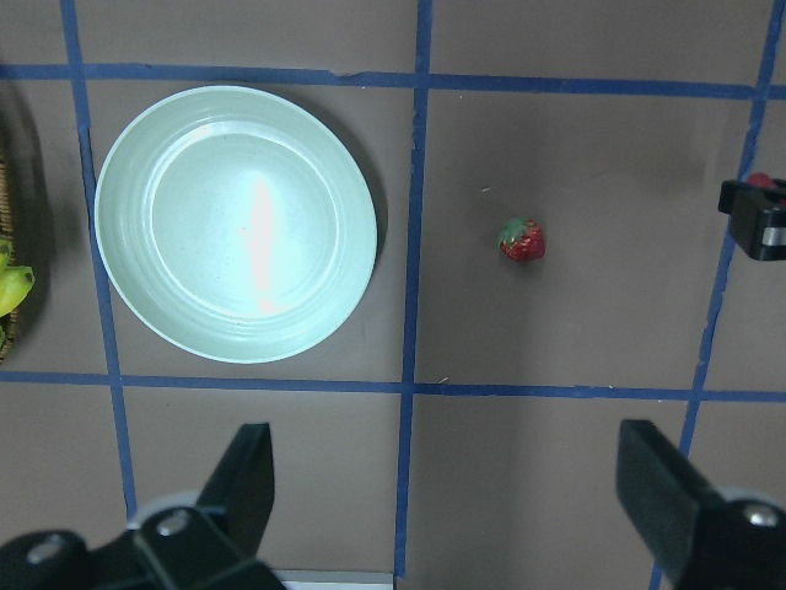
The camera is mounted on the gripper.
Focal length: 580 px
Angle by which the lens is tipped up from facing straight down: 18 deg
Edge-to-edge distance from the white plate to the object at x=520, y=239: 9.2cm
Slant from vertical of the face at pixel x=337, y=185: 68 deg
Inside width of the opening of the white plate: 18.8cm
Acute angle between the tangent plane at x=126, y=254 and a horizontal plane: 34 deg
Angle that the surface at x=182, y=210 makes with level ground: 3 deg
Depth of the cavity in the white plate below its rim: 1.9cm
